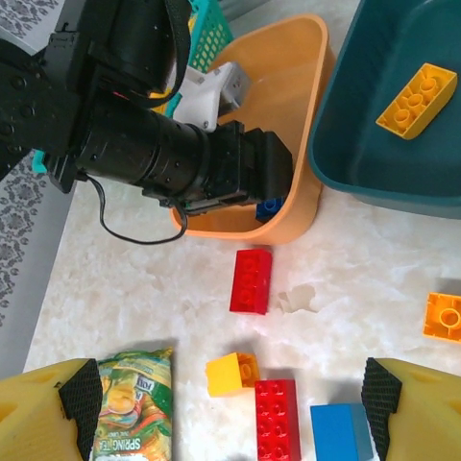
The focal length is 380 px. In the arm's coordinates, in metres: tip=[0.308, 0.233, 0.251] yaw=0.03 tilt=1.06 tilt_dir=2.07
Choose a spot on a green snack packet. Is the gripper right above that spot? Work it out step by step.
Green snack packet: at (133, 431)
Going straight down, the gripper lands at: (447, 398)
Offset right in the picture ≈ -0.303 m
Offset up in the picture ≈ -0.026 m
Picture right, in the arm's axes = (cos(yaw), sin(yaw)) = (cos(0.03), sin(0.03)) = (1.000, 0.030)
Picture up, in the arm's axes = (-sin(yaw), cos(yaw)) = (-0.030, 1.000)
Move = offset right × picture right + offset up × picture up = -0.303 × (1.000, 0.030) + (-0.026) × (-0.030, 1.000) = (-0.302, -0.035) m
Goal = tip + move = (0.308, 0.233) + (-0.302, -0.035) = (0.006, 0.198) m
Distance to move = √((-0.302)² + (-0.035)²) = 0.304 m
Lined up (within 0.02 m)? 0.304 ≥ 0.02, so no
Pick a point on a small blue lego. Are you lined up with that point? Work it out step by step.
Small blue lego: at (340, 427)
Going straight down, the gripper lands at: (447, 398)
Offset right in the picture ≈ -0.068 m
Offset up in the picture ≈ -0.019 m
Picture right, in the arm's axes = (cos(yaw), sin(yaw)) = (cos(0.03), sin(0.03)) = (1.000, 0.030)
Picture up, in the arm's axes = (-sin(yaw), cos(yaw)) = (-0.030, 1.000)
Move = offset right × picture right + offset up × picture up = -0.068 × (1.000, 0.030) + (-0.019) × (-0.030, 1.000) = (-0.067, -0.021) m
Goal = tip + move = (0.308, 0.233) + (-0.067, -0.021) = (0.241, 0.212) m
Distance to move = √((-0.067)² + (-0.021)²) = 0.070 m
Lined up (within 0.02 m)? 0.070 ≥ 0.02, so no
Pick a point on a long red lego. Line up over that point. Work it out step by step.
Long red lego: at (279, 442)
Going straight down, the gripper lands at: (447, 398)
Offset right in the picture ≈ -0.128 m
Offset up in the picture ≈ -0.030 m
Picture right, in the arm's axes = (cos(yaw), sin(yaw)) = (cos(0.03), sin(0.03)) = (1.000, 0.030)
Picture up, in the arm's axes = (-sin(yaw), cos(yaw)) = (-0.030, 1.000)
Move = offset right × picture right + offset up × picture up = -0.128 × (1.000, 0.030) + (-0.030) × (-0.030, 1.000) = (-0.127, -0.034) m
Goal = tip + move = (0.308, 0.233) + (-0.127, -0.034) = (0.181, 0.199) m
Distance to move = √((-0.127)² + (-0.034)²) = 0.131 m
Lined up before moving (within 0.02 m)? 0.131 ≥ 0.02, so no
